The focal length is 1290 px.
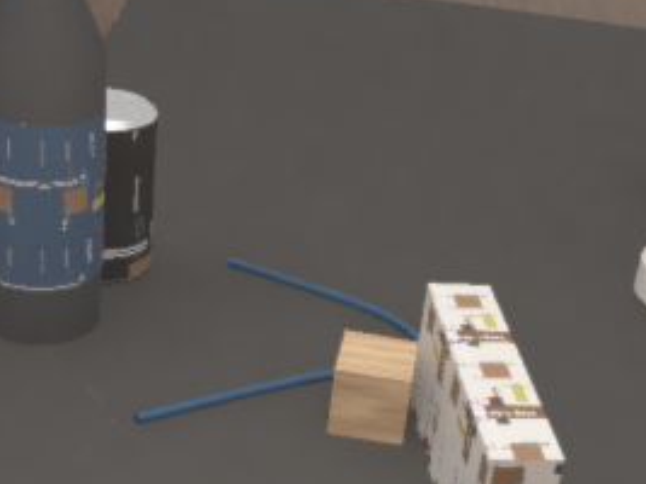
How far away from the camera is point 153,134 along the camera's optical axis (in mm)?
898

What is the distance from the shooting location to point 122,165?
0.89 meters

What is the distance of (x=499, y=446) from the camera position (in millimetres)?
646

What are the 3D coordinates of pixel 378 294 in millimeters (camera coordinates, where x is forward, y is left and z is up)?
(954, -41, -38)

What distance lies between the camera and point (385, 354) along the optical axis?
0.79m

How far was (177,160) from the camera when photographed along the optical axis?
1.12m

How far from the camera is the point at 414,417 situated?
32.03 inches

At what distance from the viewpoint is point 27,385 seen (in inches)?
31.91

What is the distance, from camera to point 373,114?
1269 mm

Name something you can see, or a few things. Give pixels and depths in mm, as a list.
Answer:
- bottle (39, 124): 782 mm
- cube (371, 388): 775 mm
